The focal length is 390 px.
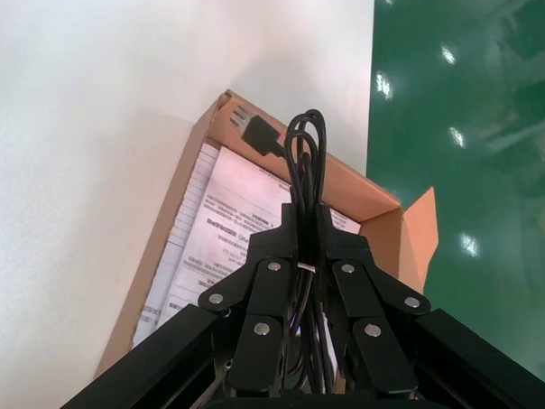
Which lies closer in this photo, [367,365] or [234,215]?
[367,365]

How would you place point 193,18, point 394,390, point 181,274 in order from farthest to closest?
point 193,18 → point 181,274 → point 394,390

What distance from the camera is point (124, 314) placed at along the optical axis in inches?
8.99

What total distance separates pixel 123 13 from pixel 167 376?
29.3cm

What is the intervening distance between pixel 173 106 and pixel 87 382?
0.188 m

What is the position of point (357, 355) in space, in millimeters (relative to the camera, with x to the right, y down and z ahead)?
(18, 33, 84)

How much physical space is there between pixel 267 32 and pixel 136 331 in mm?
282

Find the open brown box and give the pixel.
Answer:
(197,162)

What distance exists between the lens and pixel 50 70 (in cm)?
25.5

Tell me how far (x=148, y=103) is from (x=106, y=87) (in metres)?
0.028

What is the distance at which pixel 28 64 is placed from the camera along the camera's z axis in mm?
249

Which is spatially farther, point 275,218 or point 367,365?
point 275,218

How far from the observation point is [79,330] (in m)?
0.218

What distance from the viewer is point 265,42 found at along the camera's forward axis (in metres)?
0.361

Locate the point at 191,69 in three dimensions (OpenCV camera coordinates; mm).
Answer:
(-63, -106, 310)

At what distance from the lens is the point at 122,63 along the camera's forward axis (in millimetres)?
282

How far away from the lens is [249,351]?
8.2 centimetres

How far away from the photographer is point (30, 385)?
0.657ft
